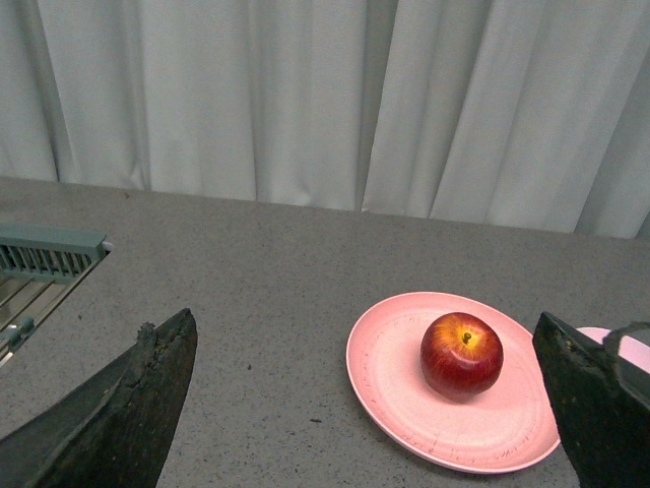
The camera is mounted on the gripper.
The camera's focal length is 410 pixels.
### Would taping a card over the right half of the image leave the apple seen at <461, 350> mostly uncovered?
no

### Should a planner that only sees the left half of the picture be able to grasp the apple seen at <461, 350>?
no

